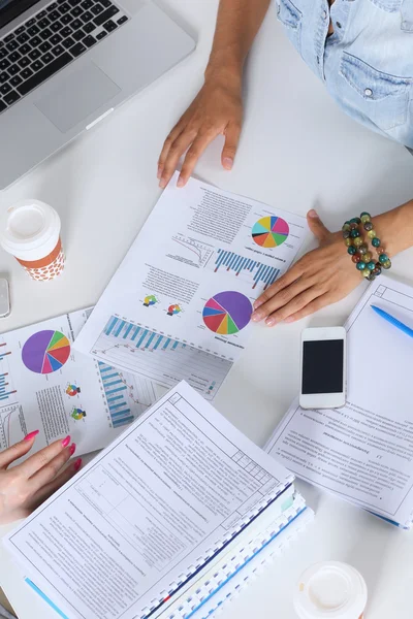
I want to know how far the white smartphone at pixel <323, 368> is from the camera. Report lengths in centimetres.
146.4

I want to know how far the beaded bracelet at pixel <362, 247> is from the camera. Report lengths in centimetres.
152.1

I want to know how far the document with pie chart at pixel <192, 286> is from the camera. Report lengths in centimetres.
155.0

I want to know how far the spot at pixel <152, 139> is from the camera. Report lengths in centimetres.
168.1

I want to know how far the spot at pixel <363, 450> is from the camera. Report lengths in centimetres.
141.4

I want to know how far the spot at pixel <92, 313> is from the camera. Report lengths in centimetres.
155.3

